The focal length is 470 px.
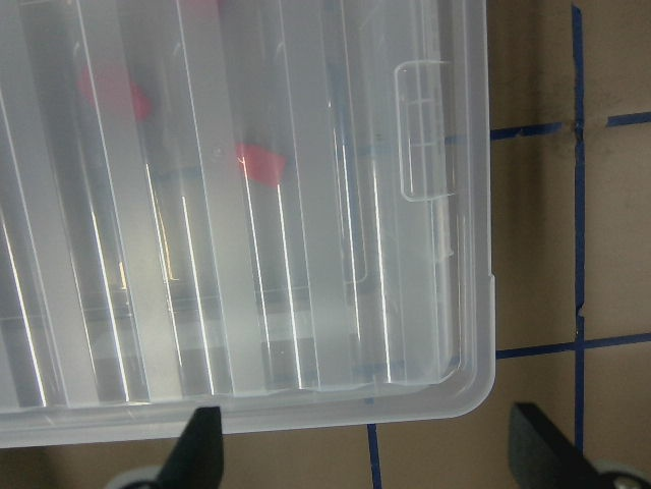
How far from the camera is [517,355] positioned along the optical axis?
0.52m

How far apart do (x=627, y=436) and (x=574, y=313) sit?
172mm

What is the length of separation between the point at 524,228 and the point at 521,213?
1.7cm

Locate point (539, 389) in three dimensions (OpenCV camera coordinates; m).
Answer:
(0.235, 0.168, 0.532)

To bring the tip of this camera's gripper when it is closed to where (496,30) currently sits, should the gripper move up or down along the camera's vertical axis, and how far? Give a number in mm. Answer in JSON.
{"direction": "up", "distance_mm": 263}

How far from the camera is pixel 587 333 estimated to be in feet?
1.70

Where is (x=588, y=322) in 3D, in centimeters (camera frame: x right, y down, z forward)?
(28.2, 8.9, 51.5)

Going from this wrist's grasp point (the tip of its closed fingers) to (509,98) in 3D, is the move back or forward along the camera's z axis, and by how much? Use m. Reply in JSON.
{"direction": "forward", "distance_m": 0.306}

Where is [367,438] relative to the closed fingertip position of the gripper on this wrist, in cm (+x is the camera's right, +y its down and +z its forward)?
(3.1, 16.8, 38.3)

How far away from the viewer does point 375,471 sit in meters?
0.55

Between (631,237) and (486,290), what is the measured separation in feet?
0.91

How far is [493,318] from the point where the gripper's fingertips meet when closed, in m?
0.19

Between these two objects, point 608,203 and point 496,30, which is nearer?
point 496,30

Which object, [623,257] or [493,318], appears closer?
[493,318]

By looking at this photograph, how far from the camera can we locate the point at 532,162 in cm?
47.8

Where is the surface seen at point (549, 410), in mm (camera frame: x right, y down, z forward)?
(250, 193, 538)

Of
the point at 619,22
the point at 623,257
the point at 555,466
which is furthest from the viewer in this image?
the point at 623,257

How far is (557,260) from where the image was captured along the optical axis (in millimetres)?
500

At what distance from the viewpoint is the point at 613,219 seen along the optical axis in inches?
19.33

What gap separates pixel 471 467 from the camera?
0.55m

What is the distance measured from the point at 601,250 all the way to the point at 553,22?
23.6 centimetres

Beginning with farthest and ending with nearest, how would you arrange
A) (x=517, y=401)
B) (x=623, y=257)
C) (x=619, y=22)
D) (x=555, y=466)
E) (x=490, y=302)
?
1. (x=517, y=401)
2. (x=623, y=257)
3. (x=619, y=22)
4. (x=490, y=302)
5. (x=555, y=466)

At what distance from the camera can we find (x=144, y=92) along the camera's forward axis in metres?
0.41

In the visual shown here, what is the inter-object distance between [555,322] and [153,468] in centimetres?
48.2

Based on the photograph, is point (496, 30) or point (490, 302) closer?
point (490, 302)

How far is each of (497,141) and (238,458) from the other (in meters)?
0.46

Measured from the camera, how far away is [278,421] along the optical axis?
1.091 ft
